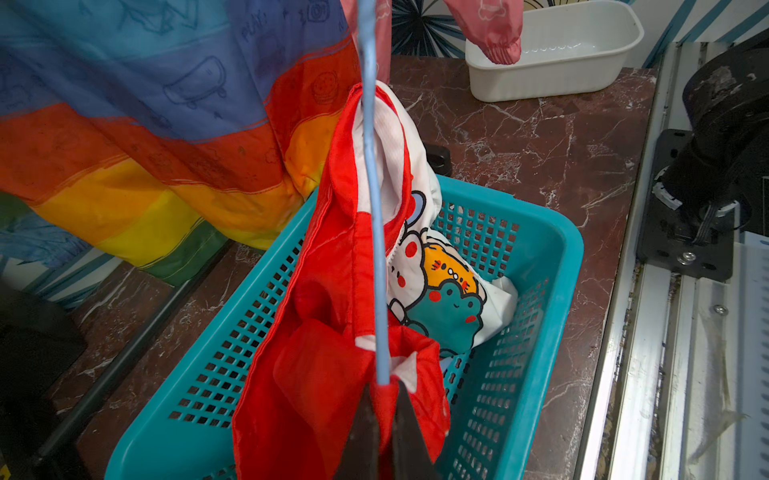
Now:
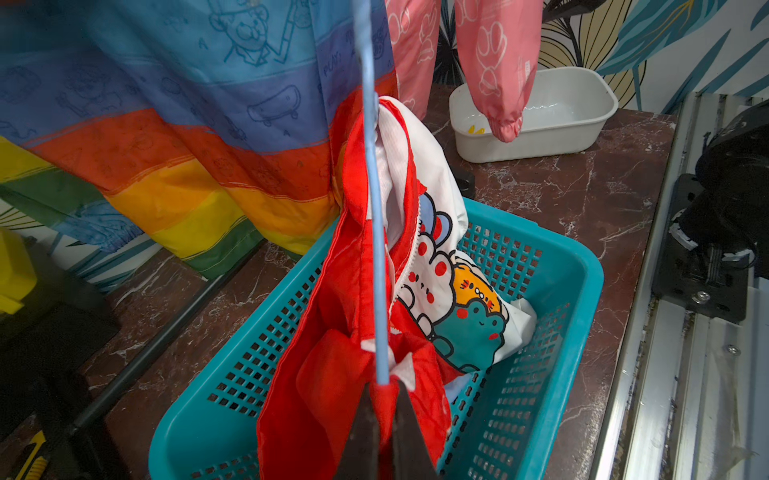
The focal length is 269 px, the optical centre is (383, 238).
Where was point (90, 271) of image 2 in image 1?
[50, 288]
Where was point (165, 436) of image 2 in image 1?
[120, 464]
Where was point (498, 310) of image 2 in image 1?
[474, 290]
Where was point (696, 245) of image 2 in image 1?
[680, 204]
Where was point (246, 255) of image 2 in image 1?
[215, 256]
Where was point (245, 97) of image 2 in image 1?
[158, 76]
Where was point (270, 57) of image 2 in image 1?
[176, 21]
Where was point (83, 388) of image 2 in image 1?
[51, 414]
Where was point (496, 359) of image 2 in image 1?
[477, 342]
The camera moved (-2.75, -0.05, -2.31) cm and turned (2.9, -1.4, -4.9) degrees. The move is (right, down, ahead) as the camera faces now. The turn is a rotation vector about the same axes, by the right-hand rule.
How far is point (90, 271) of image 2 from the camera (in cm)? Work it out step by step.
Same point in image 1: (50, 288)
Lens distortion: small
Without the rotation = (50, 288) rotated by (-2.9, 1.4, 4.9) degrees = (60, 273)
Disparity in x = 60 - 90 = -30 px
Pixels from centre = 60 - 383 = -323 px
Depth = (focal length * move right - pixels from centre * move ahead) / disparity = (269 * (-2.75) - (-323) * (-2.31)) / (-30) = (-739.75 - 746.13) / (-30) = -1485.88 / (-30) = 49.5 cm
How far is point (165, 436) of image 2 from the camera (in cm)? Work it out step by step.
Same point in image 1: (120, 464)
Lens distortion: small, but non-square pixels can throw off triangulation
Depth by eye: about 22.7 cm
